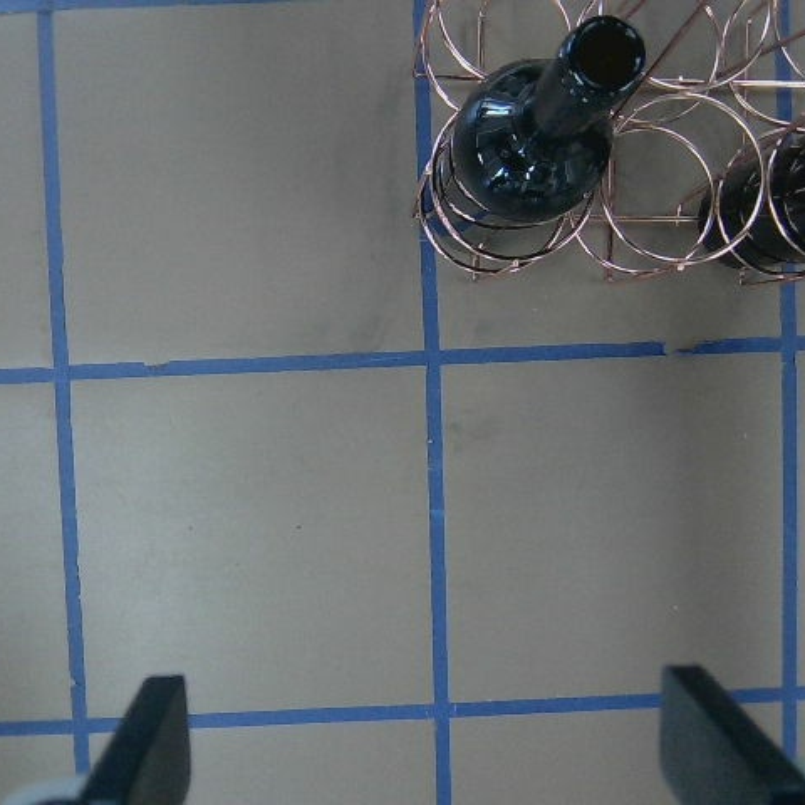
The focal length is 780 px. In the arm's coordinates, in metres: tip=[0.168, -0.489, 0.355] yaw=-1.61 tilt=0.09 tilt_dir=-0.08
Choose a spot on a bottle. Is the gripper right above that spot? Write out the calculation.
Bottle: pixel (530, 141)
Where the gripper would land: (380, 489)
Gap right in the picture: about 0.061 m
Gap up in the picture: about 0.166 m
Picture right, in the arm's axes = (cos(yaw), sin(yaw)) = (cos(-1.61), sin(-1.61)) = (-0.039, -0.999)
Picture up, in the arm's axes = (-sin(yaw), cos(yaw)) = (0.999, -0.039)
Move = gap right * picture right + gap up * picture up = 0.061 * (-0.039, -0.999) + 0.166 * (0.999, -0.039) = (0.163, -0.067) m
Goal = tip + move = (0.168, -0.489) + (0.163, -0.067) = (0.331, -0.556) m
Length of the move = sqrt(0.163^2 + (-0.067)^2) = 0.176 m
Lined up (within 0.02 m)? 0.176 >= 0.02, so no
